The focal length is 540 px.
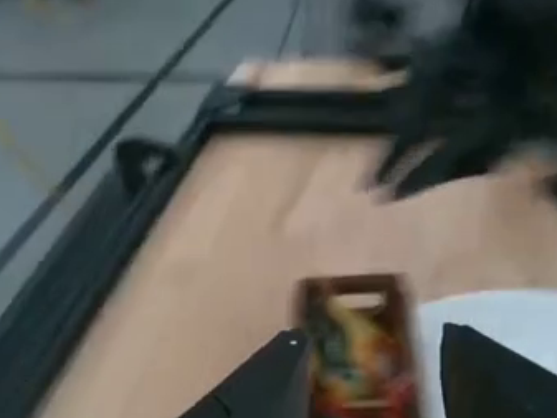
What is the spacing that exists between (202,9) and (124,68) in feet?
2.440

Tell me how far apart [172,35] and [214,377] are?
2.966m

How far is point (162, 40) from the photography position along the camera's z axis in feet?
9.965

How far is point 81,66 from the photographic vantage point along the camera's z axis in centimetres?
293.8

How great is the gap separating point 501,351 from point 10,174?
241.5cm

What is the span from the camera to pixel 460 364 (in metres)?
0.088

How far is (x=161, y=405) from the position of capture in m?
0.352

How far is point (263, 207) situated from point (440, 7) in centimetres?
25.1

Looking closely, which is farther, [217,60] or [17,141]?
[217,60]

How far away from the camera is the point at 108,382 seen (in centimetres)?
37.3

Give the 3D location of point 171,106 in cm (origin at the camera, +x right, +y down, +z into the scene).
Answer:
(-47.0, -45.1, 245.9)

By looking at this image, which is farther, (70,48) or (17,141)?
(70,48)

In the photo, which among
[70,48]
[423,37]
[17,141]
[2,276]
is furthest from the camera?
[70,48]

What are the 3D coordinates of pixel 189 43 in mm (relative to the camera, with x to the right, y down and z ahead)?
(-465, -872, 2951)

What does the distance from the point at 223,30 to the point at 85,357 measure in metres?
2.835

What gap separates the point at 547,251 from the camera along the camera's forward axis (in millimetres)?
398

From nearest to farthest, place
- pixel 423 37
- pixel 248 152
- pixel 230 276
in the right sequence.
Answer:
pixel 423 37, pixel 230 276, pixel 248 152

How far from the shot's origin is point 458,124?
27.6 cm

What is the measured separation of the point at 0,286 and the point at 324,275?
63.84 inches

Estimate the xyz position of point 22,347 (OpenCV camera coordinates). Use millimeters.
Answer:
(-185, 101, 395)

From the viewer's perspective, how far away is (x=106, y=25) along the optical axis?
3324 millimetres

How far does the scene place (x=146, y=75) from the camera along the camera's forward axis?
9.013 feet

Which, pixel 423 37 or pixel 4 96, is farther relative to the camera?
pixel 4 96
